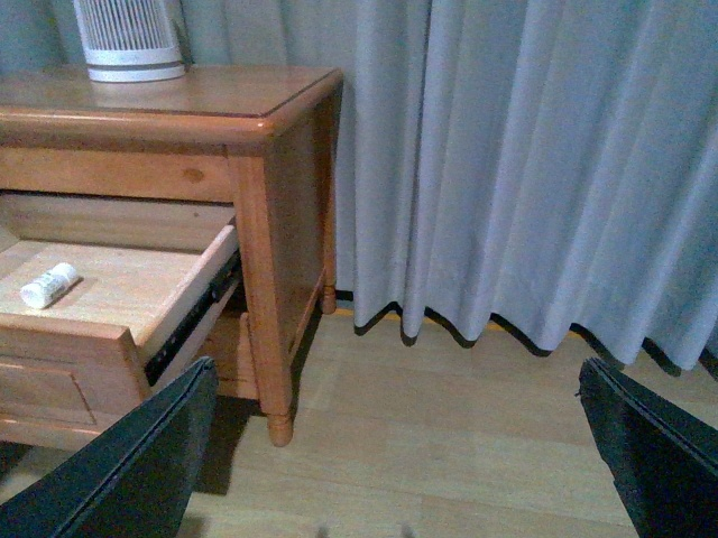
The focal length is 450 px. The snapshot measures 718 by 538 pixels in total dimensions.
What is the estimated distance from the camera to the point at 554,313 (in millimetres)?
853

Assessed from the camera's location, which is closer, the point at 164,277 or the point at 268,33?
the point at 164,277

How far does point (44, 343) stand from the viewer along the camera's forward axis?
1.026 feet

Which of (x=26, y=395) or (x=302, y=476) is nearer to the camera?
(x=26, y=395)

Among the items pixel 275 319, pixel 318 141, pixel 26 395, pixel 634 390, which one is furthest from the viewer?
pixel 318 141

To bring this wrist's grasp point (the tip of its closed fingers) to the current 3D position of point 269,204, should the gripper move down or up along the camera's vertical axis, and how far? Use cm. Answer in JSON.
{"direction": "up", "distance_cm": 9.7}

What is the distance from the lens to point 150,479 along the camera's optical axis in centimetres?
7.4

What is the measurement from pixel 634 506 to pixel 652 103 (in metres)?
0.78

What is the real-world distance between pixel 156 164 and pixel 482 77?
0.51 metres

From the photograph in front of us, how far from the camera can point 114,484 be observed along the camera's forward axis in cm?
6.5

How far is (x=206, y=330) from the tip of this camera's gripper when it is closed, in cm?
38.7

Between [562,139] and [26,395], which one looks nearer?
[26,395]

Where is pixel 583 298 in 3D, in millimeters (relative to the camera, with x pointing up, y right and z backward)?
(-48, 447, -885)

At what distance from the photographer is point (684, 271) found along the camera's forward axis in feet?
2.64

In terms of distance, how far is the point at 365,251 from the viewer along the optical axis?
85.6 centimetres

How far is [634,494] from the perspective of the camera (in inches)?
3.29

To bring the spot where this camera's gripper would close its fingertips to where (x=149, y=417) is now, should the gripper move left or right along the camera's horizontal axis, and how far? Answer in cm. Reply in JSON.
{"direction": "left", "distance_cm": 4.4}

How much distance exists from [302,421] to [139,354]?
482mm

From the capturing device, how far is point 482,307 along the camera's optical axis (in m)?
0.88

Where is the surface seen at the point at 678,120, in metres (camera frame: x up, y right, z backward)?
(0.233, 0.483, -0.670)

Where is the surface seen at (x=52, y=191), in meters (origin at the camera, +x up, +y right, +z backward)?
(0.096, -0.353, -0.508)

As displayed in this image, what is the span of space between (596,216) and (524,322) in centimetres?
27.1

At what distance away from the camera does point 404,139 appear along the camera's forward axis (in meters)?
0.79

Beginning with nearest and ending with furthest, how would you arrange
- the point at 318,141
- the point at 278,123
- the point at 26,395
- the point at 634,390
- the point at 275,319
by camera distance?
the point at 634,390 < the point at 26,395 < the point at 278,123 < the point at 275,319 < the point at 318,141

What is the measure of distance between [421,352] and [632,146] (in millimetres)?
523

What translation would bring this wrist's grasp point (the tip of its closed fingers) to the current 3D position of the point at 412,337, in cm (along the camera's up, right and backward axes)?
(-11.3, 10.5, -85.6)

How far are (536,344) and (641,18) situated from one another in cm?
57.9
